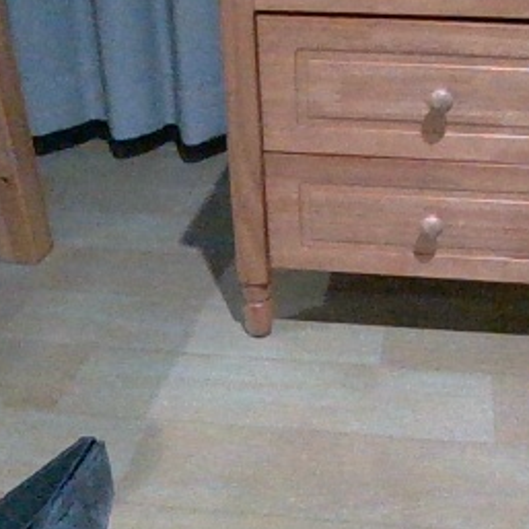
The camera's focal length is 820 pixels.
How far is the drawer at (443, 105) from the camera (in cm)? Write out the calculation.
Actual size: about 13.2 cm
Edges: (441, 157), (448, 21)
Apparent size = sqrt((448 - 441)^2 + (157 - 21)^2) = 136 px
Depth = focal length * actual size / apparent size = 820 * 13.2 / 136 = 79.6 cm
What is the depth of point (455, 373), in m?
0.943
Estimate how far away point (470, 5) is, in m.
0.758
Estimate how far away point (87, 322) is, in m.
1.026
